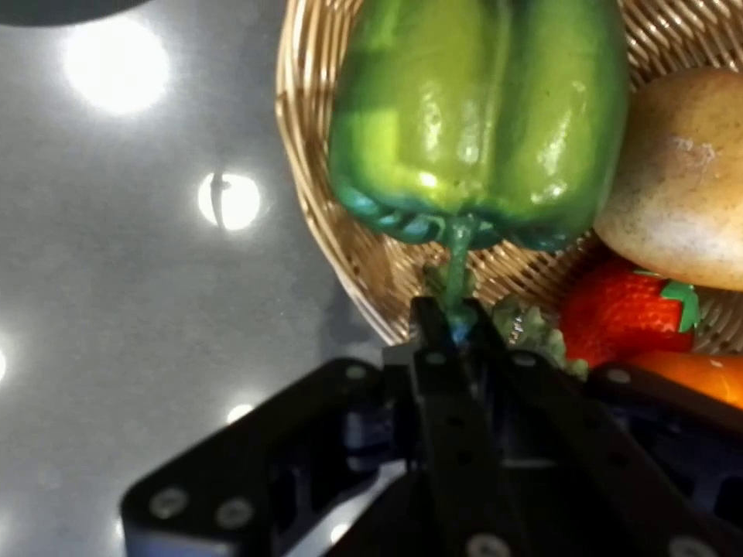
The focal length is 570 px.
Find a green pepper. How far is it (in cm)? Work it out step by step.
Pixel: (483, 97)
Edge pixels: (330, 133), (622, 133)
Apparent size = 622 − 330 = 292 px
Actual size ≈ 7.4 cm
Depth = focal length × actual size / apparent size = 570 × 7.4 / 292 = 14.4 cm
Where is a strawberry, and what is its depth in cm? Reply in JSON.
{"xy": [628, 308], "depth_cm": 19.9}
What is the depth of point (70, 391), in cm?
25.7
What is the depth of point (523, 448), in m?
0.11
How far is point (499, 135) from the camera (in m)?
0.14
